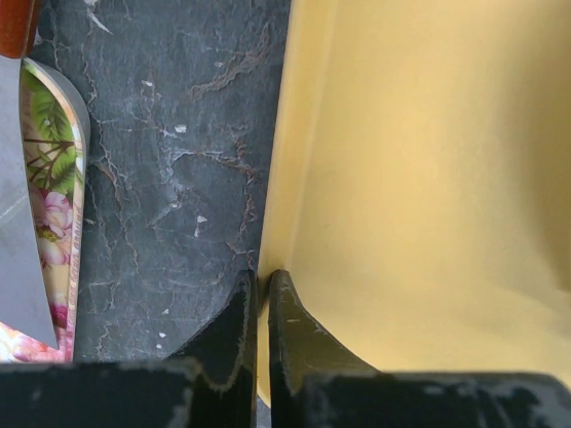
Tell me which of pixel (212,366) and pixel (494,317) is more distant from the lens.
pixel (494,317)
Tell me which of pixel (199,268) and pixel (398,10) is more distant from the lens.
pixel (199,268)
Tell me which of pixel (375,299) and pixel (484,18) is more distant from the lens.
pixel (375,299)
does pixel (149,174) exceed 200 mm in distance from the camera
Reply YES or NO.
NO
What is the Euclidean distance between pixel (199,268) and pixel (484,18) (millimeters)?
115 mm
